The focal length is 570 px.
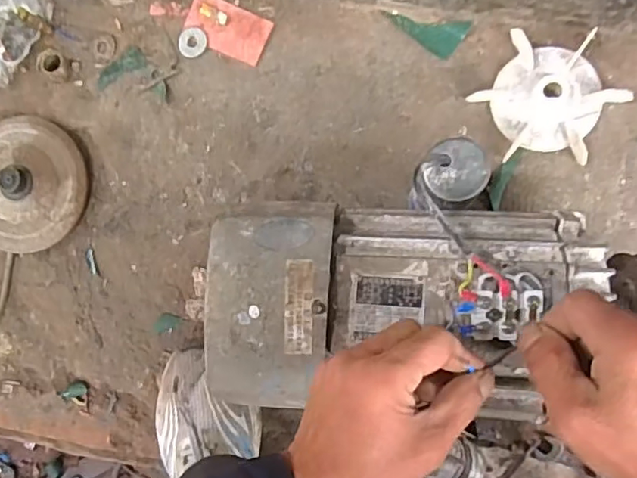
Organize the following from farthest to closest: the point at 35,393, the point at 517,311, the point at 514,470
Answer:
the point at 35,393 > the point at 514,470 > the point at 517,311

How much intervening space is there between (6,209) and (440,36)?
0.489m

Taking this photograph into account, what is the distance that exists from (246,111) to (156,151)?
105mm

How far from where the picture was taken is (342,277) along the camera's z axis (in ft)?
1.362

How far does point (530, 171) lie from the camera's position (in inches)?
23.51

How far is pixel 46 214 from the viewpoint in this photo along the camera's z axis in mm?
607

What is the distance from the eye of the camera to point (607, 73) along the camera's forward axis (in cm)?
60.9

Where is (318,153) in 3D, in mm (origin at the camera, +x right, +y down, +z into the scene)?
(-3, -83, 607)

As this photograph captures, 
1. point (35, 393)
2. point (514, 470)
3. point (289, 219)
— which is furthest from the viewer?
point (35, 393)

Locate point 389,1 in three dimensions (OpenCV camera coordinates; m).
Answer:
(0.066, -0.230, 0.618)

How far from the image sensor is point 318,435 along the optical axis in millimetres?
321

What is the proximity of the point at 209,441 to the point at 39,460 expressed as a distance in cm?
38.5

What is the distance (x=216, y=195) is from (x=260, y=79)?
5.09 inches

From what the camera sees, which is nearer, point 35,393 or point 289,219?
point 289,219

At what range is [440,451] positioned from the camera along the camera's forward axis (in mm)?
314

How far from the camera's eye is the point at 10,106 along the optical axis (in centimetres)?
64.4

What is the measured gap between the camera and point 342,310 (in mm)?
412

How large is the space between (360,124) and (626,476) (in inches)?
16.21

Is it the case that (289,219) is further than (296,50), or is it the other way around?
(296,50)

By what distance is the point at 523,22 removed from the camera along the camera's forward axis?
61.4 centimetres

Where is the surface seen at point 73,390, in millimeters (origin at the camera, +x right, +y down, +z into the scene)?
(-278, 171, 603)

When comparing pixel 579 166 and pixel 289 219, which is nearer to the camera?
pixel 289 219

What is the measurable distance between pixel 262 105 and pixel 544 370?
40.9 centimetres
